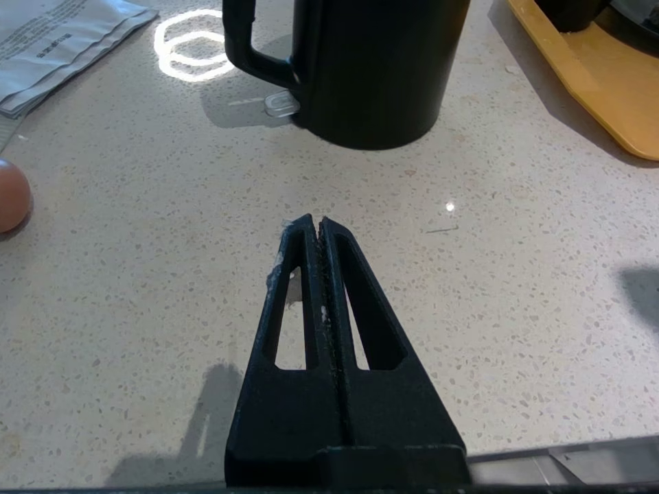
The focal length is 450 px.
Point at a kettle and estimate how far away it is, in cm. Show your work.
Position in the image: (364, 71)
Edges: (250, 74), (448, 74)
Apparent size = 448 - 250 = 198 px
Actual size ≈ 15.7 cm
Depth = focal length * actual size / apparent size = 450 * 15.7 / 198 = 35.7 cm
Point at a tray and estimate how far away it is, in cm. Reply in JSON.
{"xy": [639, 83], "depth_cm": 42.5}
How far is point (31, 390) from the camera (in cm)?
27.1
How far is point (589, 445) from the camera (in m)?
0.25
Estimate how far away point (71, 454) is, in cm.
25.1
